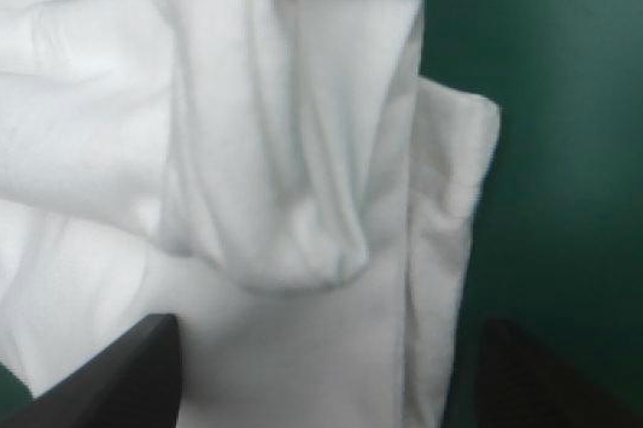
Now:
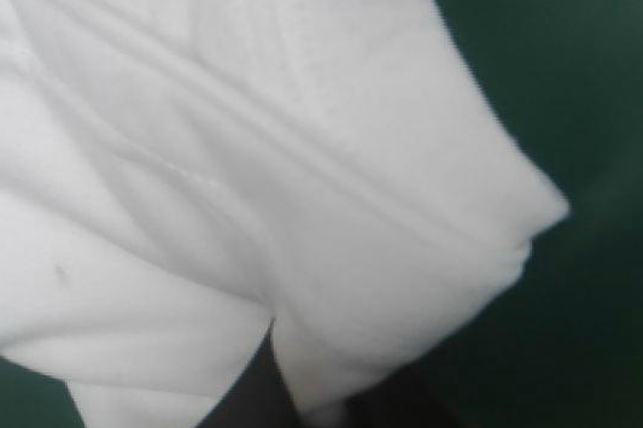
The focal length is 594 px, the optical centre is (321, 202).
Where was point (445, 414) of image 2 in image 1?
on the gripper
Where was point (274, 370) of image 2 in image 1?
on the gripper
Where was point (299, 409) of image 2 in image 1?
on the gripper
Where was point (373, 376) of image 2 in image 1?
on the gripper
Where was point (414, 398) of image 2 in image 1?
on the gripper
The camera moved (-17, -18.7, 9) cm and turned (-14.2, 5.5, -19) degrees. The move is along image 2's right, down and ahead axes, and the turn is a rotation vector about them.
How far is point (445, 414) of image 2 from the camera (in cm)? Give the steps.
Match in image 1: it moves with the camera, so can't triangulate
Depth ≈ 8.3 cm
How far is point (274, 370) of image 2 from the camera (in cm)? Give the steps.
Match in image 1: it moves with the camera, so can't triangulate
Depth ≈ 9.4 cm
